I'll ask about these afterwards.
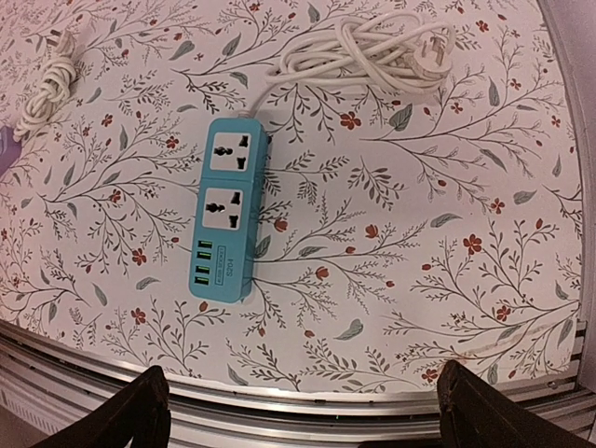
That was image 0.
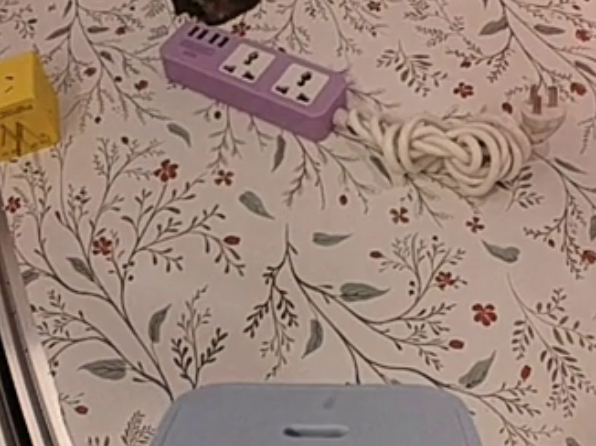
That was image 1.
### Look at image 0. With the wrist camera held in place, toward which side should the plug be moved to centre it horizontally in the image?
left

